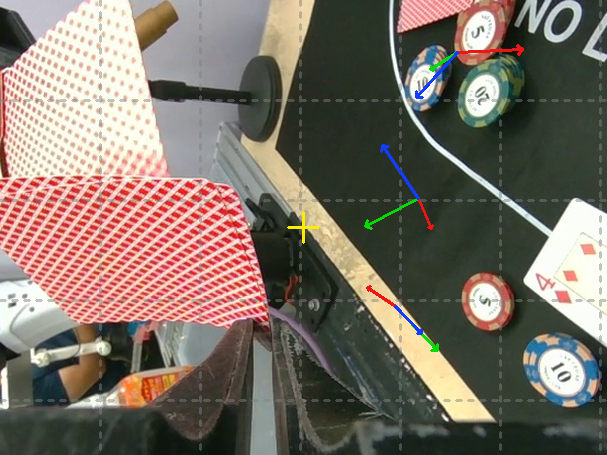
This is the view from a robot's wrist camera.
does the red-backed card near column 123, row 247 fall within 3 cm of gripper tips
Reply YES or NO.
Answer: NO
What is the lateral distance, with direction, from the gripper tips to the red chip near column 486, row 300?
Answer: 15.4 cm right.
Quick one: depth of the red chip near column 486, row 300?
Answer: Its depth is about 32.8 cm.
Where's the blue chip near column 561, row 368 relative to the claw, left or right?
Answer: It's right for the blue chip near column 561, row 368.
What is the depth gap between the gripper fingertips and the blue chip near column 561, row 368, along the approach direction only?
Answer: Still 6.5 cm.
